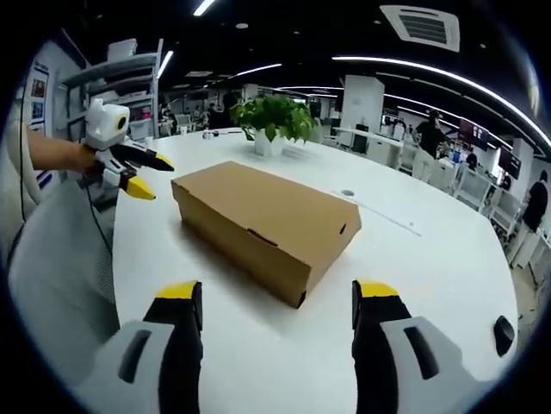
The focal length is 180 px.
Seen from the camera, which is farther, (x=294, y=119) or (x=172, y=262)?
(x=294, y=119)

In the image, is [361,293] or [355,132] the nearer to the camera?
[361,293]

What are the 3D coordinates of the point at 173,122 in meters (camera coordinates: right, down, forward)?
(-3.131, -2.476, 4.478)

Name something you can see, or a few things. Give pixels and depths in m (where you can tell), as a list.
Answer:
- shoe box (267,226): 0.205 m
- potted plant (274,121): 0.687 m
- white desk (430,259)

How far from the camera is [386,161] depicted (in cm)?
262.9

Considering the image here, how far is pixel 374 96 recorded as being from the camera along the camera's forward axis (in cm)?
422.1

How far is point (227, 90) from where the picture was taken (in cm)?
562.4

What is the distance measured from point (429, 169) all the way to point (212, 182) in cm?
281.3

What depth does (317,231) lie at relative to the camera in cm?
20.0

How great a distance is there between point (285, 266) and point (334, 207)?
0.118 metres

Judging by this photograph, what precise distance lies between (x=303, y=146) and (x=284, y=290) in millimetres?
1006

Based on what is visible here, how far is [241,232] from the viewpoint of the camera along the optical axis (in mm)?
206

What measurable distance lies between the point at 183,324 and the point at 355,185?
2.021 ft

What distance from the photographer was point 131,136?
164.0cm

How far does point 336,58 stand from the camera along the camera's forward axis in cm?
321.5

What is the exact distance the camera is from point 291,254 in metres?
0.167

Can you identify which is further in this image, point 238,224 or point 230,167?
point 230,167

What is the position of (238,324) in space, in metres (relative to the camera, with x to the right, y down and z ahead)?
(-0.044, 0.143, 0.177)
